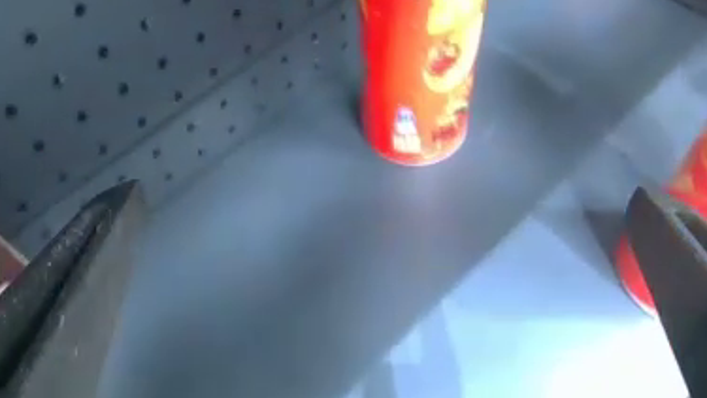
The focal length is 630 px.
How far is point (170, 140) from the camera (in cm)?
36.0
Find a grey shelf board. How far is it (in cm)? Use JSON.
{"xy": [394, 391], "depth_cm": 32.1}
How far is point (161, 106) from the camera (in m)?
0.341
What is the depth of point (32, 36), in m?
0.268
